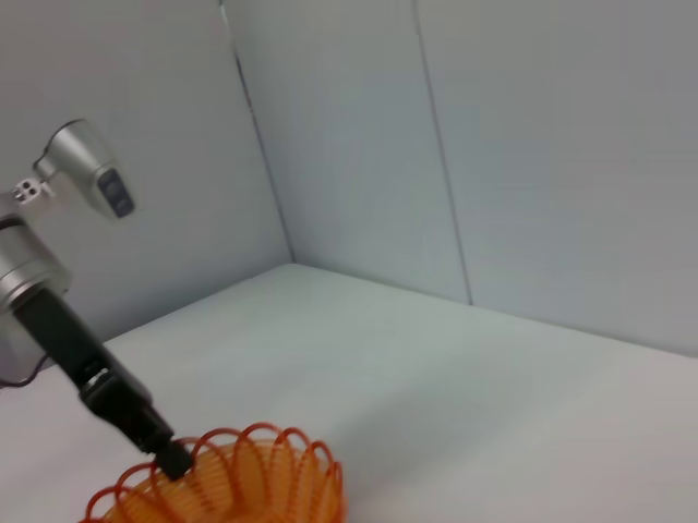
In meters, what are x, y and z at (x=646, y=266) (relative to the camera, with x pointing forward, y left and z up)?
(0.502, -0.218, -0.002)

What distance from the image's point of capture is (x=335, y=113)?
0.778 meters

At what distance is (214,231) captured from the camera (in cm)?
94.7

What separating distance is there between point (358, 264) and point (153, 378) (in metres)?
0.292

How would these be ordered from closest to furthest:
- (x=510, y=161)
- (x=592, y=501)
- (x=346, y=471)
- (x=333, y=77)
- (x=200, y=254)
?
(x=592, y=501)
(x=346, y=471)
(x=510, y=161)
(x=333, y=77)
(x=200, y=254)

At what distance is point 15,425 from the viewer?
0.685 metres

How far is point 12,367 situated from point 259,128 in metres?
0.455

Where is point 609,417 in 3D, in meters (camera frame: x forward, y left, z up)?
(0.451, -0.171, -0.105)

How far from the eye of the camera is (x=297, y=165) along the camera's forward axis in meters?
0.905

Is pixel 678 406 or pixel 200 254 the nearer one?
pixel 678 406

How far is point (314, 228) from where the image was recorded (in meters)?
0.928

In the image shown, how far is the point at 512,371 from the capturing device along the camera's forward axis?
0.539 meters

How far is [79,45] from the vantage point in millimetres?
831

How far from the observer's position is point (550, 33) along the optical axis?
495mm

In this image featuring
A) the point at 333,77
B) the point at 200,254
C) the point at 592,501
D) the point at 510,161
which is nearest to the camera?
the point at 592,501

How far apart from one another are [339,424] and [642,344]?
0.821 feet

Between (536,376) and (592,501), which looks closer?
(592,501)

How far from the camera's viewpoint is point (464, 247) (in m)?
0.669

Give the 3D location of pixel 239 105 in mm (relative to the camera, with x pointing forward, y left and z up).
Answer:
(952, 168, 227)

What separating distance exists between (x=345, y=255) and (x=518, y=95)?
1.279 ft

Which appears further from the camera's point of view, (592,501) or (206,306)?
(206,306)

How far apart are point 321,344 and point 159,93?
43.9 centimetres

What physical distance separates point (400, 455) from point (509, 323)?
203mm
